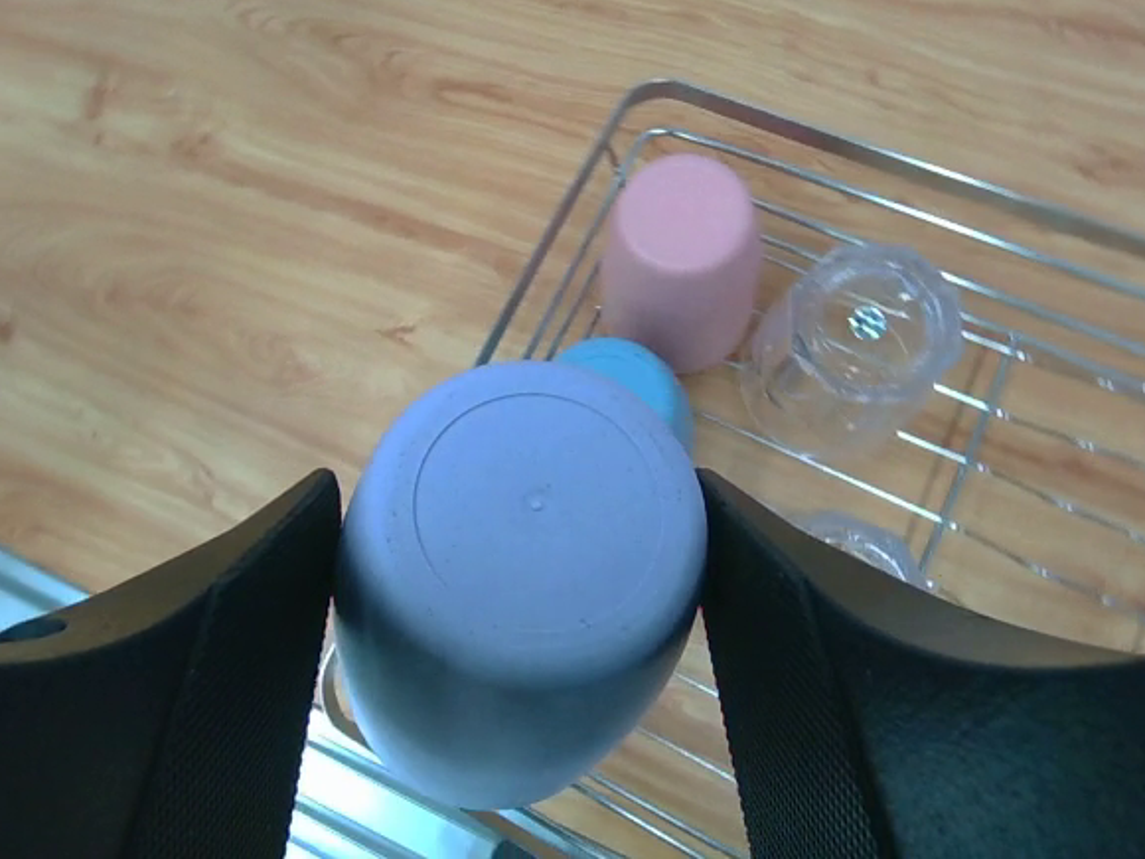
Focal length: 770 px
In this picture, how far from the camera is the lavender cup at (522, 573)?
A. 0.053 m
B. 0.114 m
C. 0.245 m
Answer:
B
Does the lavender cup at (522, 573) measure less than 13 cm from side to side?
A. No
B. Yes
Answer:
B
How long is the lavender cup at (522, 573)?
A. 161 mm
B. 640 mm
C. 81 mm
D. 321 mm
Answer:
C
